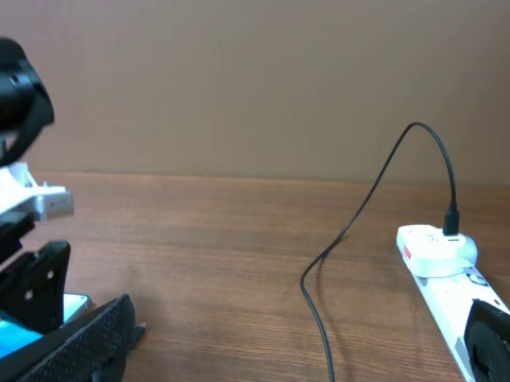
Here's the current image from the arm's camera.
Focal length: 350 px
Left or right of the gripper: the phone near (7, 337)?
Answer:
Relative to the end effector, the phone near (7, 337) falls on the left.
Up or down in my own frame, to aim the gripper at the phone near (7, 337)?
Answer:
To aim directly at the phone near (7, 337), the end effector must shift, in its own frame, down.
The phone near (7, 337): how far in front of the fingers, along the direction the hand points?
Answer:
Counting only the direction the gripper points, the phone near (7, 337) is ahead of the jaw tips by 0.148 m.
